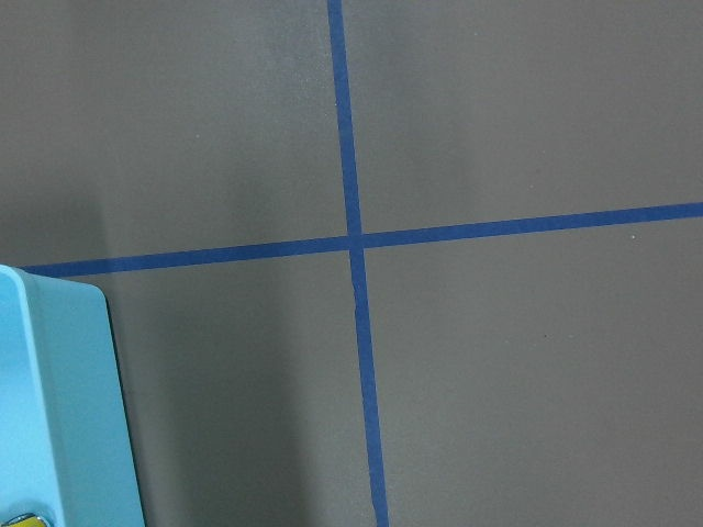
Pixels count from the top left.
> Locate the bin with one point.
(x=54, y=407)
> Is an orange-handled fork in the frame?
no
